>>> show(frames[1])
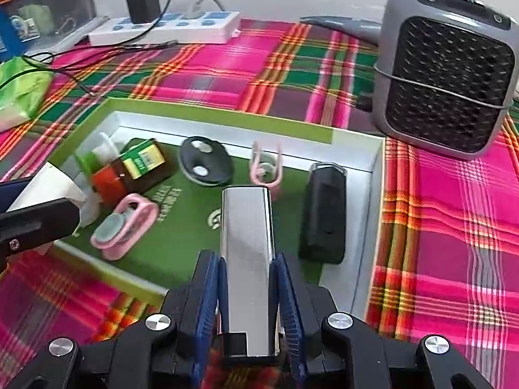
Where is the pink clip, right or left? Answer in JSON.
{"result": "left"}
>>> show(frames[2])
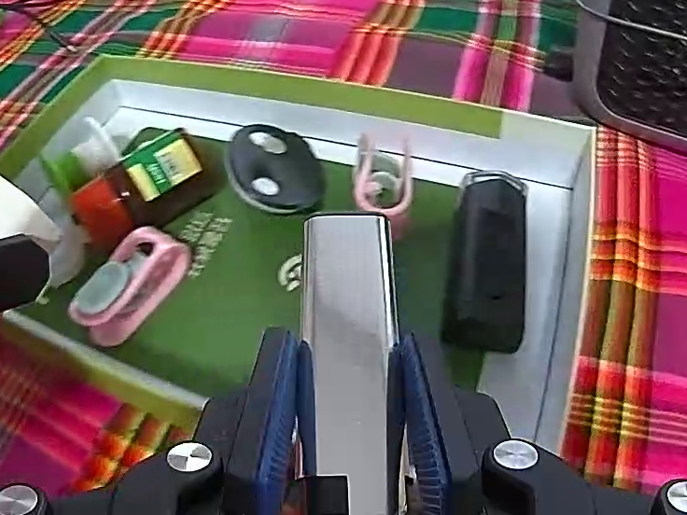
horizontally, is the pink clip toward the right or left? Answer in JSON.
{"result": "left"}
